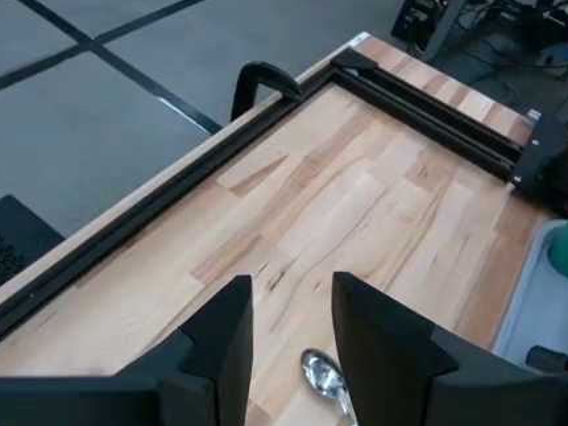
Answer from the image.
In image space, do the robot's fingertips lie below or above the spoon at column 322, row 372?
The robot's fingertips appear above the spoon at column 322, row 372 in the photo.
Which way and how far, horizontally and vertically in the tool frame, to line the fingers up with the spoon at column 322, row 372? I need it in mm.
It's 54mm right and 215mm down.
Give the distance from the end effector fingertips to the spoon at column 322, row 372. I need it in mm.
Close to 318mm.
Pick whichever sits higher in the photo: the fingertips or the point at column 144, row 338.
The fingertips are higher in the photo.
